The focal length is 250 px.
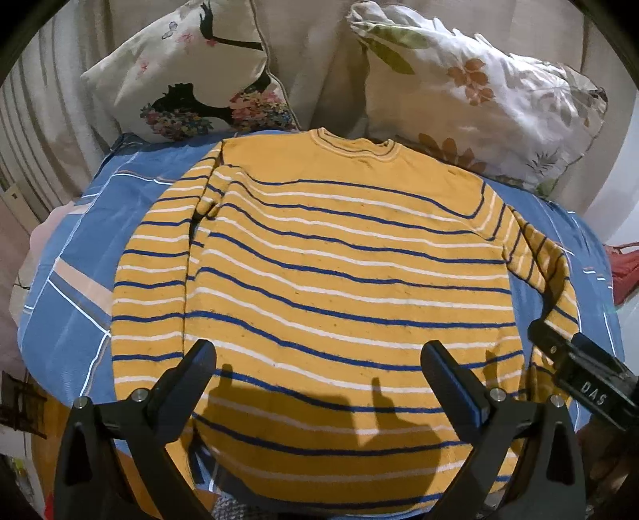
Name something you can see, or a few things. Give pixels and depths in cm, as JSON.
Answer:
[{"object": "yellow sweater", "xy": [320, 280], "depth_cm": 22.9}]

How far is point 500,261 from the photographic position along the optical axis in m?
0.240

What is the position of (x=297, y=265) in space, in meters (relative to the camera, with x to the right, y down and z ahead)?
(-0.020, -0.004, 0.236)

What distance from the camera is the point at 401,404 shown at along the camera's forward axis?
0.167 meters

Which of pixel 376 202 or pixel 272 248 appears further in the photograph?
pixel 376 202

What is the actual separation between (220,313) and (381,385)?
13.7 cm

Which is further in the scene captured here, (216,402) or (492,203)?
(492,203)

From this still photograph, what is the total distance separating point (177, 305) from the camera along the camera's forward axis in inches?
7.90

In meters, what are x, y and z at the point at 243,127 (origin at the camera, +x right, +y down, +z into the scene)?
(-0.133, -0.253, 0.372)

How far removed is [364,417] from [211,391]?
4.33 inches

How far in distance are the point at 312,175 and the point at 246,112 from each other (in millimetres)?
183

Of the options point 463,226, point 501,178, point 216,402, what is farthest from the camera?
point 501,178

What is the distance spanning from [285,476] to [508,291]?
11.35 inches

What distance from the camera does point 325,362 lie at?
0.184 meters

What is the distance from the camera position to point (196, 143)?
0.362 metres

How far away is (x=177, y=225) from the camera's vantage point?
0.248 m

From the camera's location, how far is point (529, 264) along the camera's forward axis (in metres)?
0.253

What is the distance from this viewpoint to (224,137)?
0.370 metres
